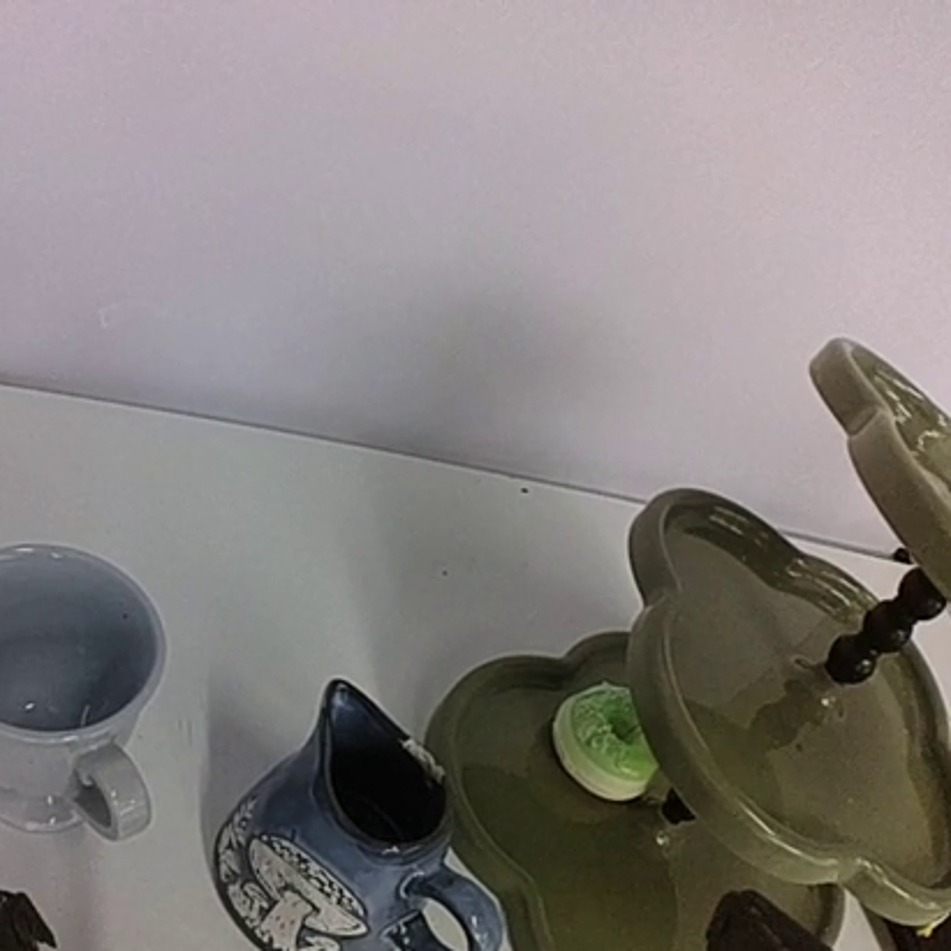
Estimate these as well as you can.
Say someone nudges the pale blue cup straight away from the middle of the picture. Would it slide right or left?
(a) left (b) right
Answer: a
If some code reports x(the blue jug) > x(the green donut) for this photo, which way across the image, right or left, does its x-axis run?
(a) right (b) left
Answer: b
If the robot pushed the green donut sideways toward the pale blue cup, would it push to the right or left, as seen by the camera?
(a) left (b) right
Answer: a
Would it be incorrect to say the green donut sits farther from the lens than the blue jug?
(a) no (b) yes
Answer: a
